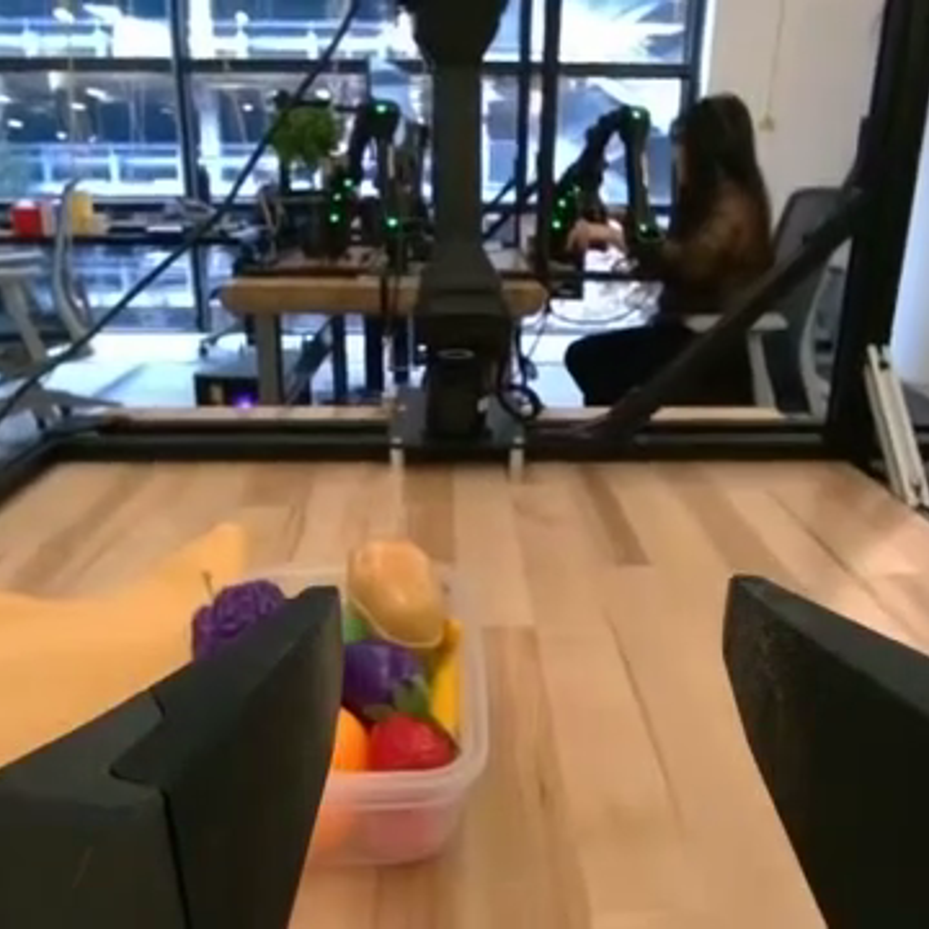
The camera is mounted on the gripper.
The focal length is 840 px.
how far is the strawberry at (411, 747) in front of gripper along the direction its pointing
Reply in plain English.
The strawberry at (411, 747) lies ahead of the gripper tips, along the gripper axis, by 15.5cm.
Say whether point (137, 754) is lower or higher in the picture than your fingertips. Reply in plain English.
Point (137, 754) is lower in the picture.
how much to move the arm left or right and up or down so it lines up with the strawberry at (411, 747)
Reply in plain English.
Relative to where the gripper currently aims, the strawberry at (411, 747) lies 2.6cm to the left and 14.2cm down.
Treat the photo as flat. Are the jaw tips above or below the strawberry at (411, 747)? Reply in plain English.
In the photo, the jaw tips are above the strawberry at (411, 747).
